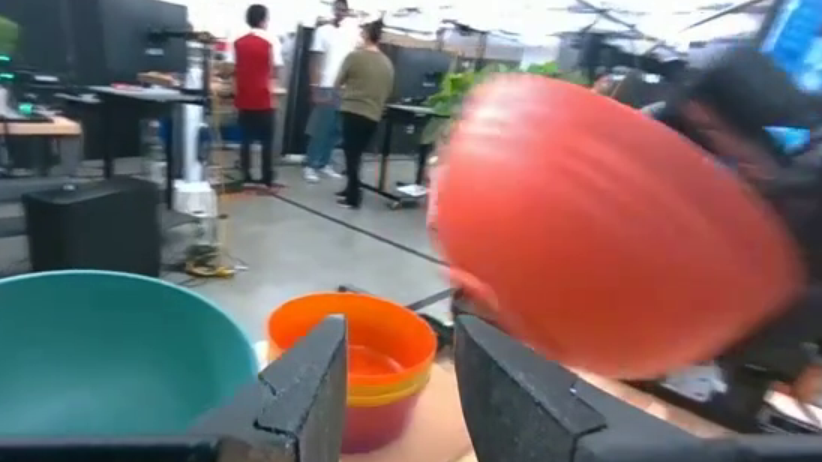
Q1. how far left-right is the teal bowl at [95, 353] relative to the hand
1: 0.16 m left 2: 0.16 m right
A1. 1

Q2. If the hand keeps moving straight where it points, how far until the fingertips are level with the teal bowl?
1: 0.25 m 2: 0.14 m
A2. 2

Q3. how about the teal bowl, up or down from the gripper's centerline in the gripper cam?
1: down 2: up
A3. 1

